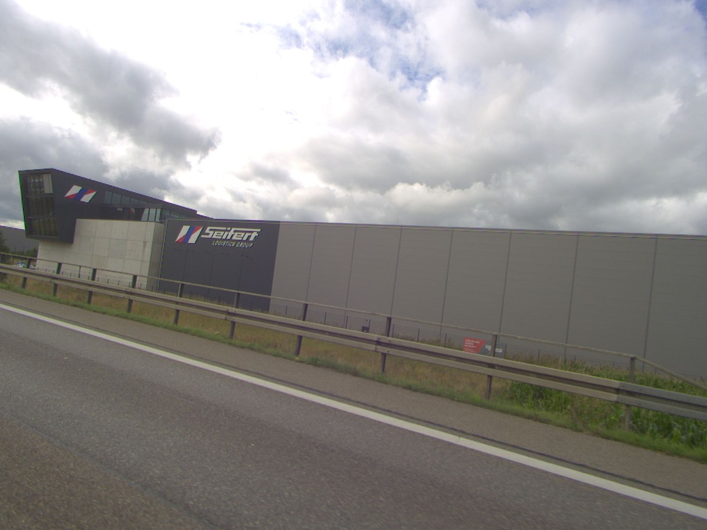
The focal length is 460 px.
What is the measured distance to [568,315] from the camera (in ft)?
175

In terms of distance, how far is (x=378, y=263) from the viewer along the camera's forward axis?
66219mm

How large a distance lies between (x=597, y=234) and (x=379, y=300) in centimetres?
2807

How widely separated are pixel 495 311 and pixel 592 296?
1073 cm

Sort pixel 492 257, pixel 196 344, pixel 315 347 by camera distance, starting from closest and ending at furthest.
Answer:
pixel 196 344 < pixel 315 347 < pixel 492 257

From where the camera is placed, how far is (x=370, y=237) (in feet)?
221

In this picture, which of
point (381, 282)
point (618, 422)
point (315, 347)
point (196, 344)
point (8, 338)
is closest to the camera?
point (8, 338)

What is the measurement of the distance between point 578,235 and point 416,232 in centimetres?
1981

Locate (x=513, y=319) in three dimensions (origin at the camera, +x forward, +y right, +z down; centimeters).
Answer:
(5630, 1937, 645)

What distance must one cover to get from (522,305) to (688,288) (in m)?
16.0

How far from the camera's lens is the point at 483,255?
5905 cm

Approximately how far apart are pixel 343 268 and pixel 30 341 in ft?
204

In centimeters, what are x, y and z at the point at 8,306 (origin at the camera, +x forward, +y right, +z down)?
(1020, -802, 93)

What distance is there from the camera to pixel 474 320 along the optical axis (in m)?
58.5

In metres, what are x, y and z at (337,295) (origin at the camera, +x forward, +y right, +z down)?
(69.06, -2.51, 4.44)

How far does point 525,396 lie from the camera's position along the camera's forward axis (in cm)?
2189

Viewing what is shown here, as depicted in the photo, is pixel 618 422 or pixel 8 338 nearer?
pixel 8 338

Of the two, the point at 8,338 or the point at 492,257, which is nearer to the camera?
the point at 8,338

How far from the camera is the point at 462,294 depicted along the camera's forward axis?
59.7 m

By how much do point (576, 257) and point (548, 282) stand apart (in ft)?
13.1

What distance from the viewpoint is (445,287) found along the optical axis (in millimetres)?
60890

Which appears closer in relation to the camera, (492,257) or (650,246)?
(650,246)

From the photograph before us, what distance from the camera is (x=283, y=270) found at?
74607mm
